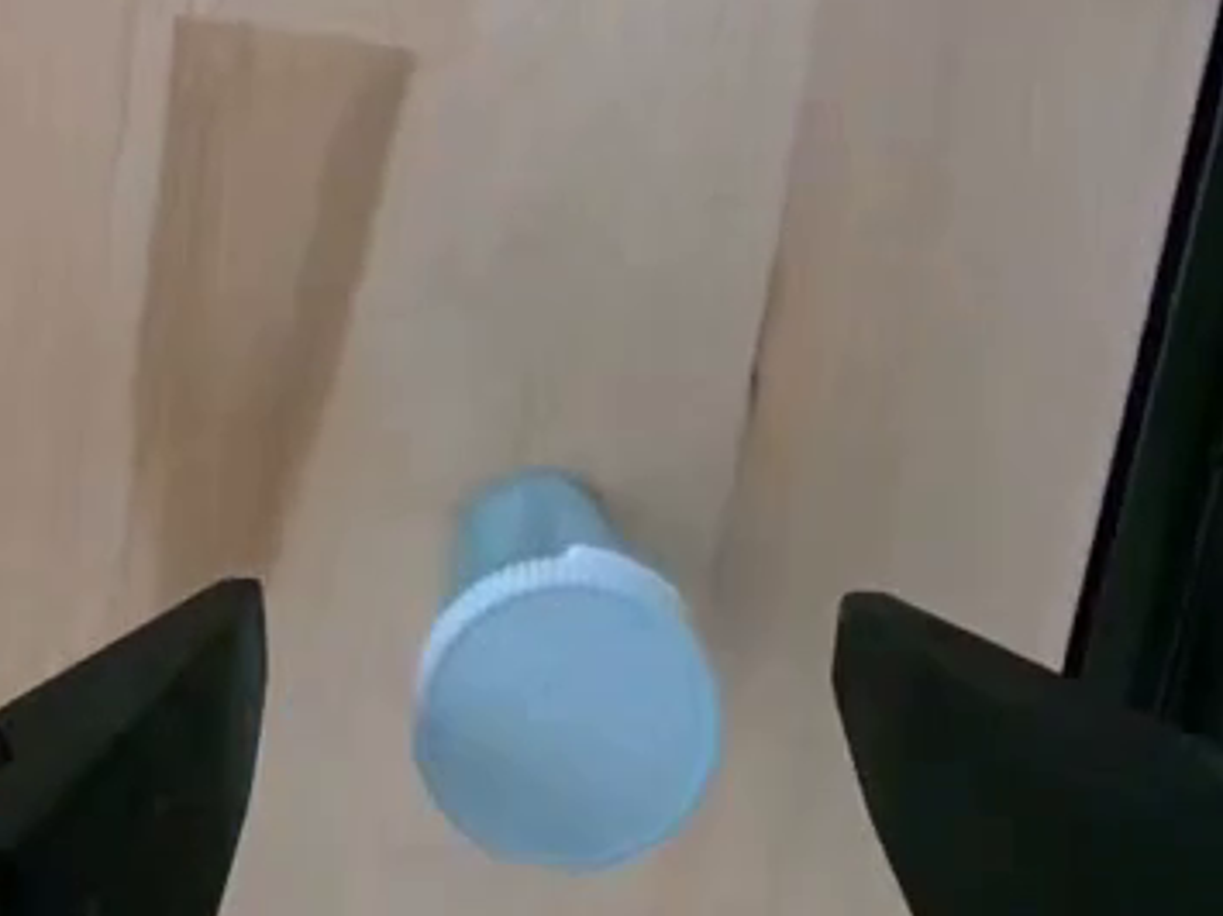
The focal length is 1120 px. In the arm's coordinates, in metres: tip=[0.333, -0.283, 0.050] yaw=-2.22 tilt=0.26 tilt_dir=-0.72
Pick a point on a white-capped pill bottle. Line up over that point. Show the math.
White-capped pill bottle: pixel (559, 711)
Going straight down, the gripper lands at: (569, 647)
Offset right in the image: about -0.002 m
Offset up in the image: about -0.004 m
Image right, in the arm's axes = (cos(yaw), sin(yaw)) = (cos(-2.22), sin(-2.22)) = (-0.605, -0.797)
Image up, in the arm's axes = (-sin(yaw), cos(yaw)) = (0.797, -0.605)
Move = offset right * image right + offset up * image up = -0.002 * (-0.605, -0.797) + (-0.004) * (0.797, -0.605) = (-0.002, 0.004) m
Target = tip + move = (0.333, -0.283) + (-0.002, 0.004) = (0.331, -0.279) m
Length of the move = sqrt((-0.002)^2 + 0.004^2) = 0.004 m
Lined up to begin with (within 0.02 m)? 0.004 < 0.02, so yes
